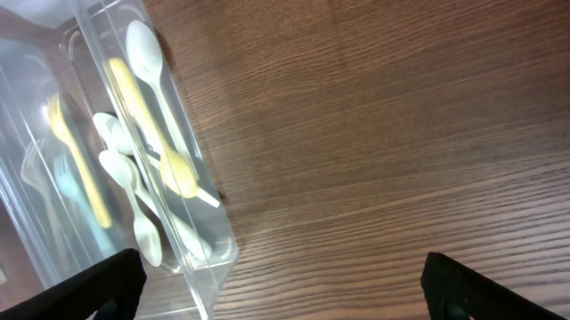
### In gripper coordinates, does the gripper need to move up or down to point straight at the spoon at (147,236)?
Shift down.

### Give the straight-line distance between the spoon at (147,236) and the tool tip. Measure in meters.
Around 0.268 m, I'd say.

